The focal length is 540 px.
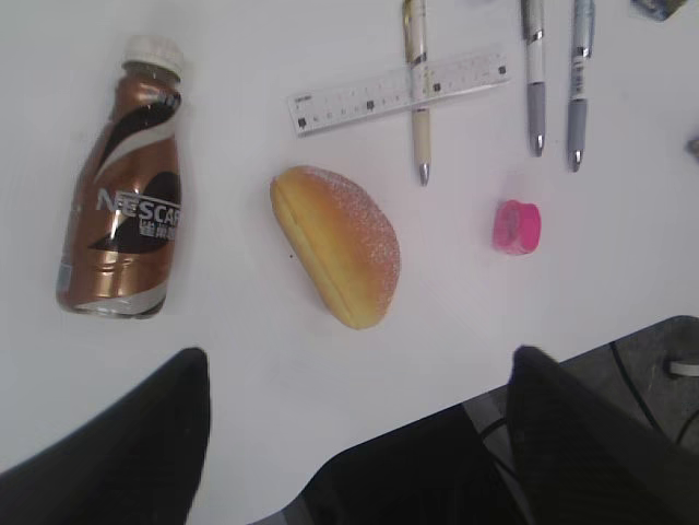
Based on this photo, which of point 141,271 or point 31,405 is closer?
point 141,271

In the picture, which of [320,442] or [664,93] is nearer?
[320,442]

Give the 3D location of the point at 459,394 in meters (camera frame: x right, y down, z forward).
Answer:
(0.084, 0.115, 0.416)

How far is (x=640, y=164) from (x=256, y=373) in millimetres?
348

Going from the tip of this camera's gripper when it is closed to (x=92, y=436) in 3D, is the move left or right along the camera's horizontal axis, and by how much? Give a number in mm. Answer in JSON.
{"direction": "left", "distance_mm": 41}

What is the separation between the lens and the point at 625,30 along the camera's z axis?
0.435 m

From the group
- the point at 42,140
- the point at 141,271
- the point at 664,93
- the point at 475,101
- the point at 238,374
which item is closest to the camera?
the point at 141,271

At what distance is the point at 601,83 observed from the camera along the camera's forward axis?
0.432 m

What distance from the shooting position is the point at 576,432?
0.089 meters

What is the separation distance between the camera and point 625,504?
73 millimetres

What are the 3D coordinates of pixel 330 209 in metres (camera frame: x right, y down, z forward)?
(-0.012, -0.021, 0.322)

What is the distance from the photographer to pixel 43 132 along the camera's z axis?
0.333m

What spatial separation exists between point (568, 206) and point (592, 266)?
0.177ft

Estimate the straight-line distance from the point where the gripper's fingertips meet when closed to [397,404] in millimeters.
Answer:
298

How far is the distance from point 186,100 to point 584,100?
29.6cm

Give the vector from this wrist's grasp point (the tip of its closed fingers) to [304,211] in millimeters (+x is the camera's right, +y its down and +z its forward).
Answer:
(-30, -51, 202)

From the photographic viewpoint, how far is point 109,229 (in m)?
0.291

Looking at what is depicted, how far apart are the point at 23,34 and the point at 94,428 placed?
0.330m

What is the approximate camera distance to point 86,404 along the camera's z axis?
1.143ft

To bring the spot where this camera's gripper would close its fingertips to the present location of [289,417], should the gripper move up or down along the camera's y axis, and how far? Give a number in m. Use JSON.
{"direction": "down", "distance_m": 0.091}

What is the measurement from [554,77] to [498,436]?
1.844 feet

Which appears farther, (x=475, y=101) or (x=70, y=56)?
(x=475, y=101)

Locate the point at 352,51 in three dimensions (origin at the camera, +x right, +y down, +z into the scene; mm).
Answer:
(1, -135, 380)

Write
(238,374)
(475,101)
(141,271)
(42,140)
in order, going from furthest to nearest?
(475,101) → (238,374) → (42,140) → (141,271)

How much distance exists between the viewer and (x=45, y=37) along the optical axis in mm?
332

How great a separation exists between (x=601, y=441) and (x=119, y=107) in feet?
0.988

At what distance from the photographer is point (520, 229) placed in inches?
14.99
